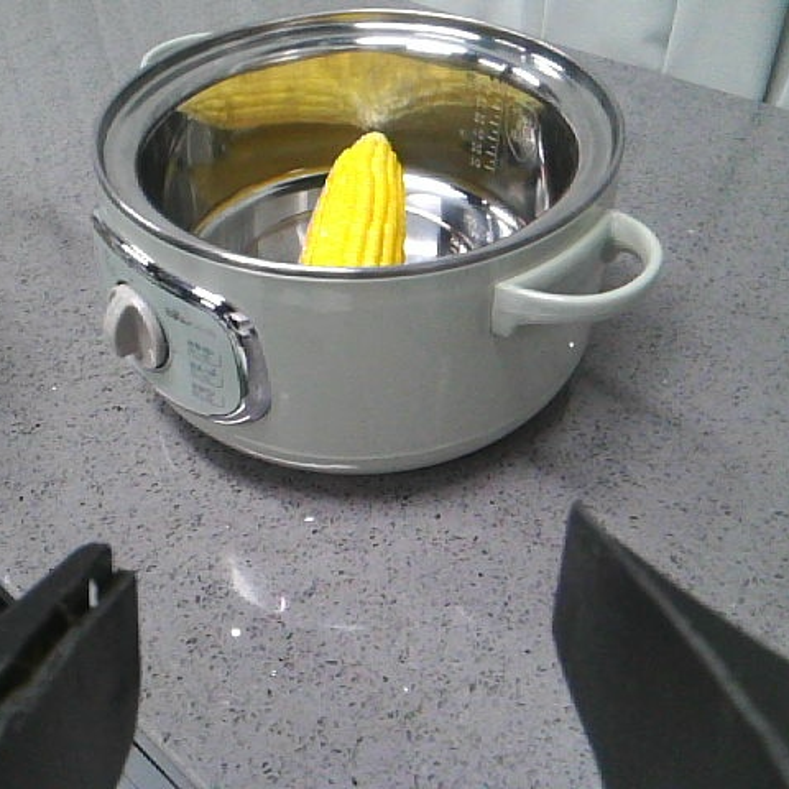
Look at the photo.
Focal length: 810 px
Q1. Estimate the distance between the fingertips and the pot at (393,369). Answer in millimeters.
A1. 210 millimeters away.

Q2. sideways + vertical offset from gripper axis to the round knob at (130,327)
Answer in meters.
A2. The sideways and vertical offset from the gripper's axis to the round knob at (130,327) is 0.089 meters left and 0.033 meters down.

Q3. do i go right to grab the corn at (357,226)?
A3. yes

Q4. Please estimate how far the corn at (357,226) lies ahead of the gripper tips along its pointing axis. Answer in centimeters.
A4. Approximately 29.2 centimeters.

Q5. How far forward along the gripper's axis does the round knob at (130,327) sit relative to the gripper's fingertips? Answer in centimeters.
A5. The round knob at (130,327): 23.7 centimeters.

